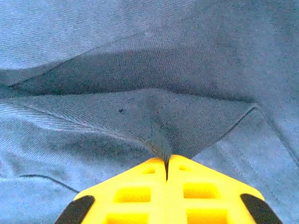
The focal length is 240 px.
[request] If we only count the gripper's forward direction, how far is the cloth at (151, 26) from the fingertips?
[reply] 40 mm in the pointing direction.
[request] Which way and how far, horizontally and vertically, to line the fingers up with the cloth at (151, 26)?
[reply] About 7 mm left and 48 mm up.
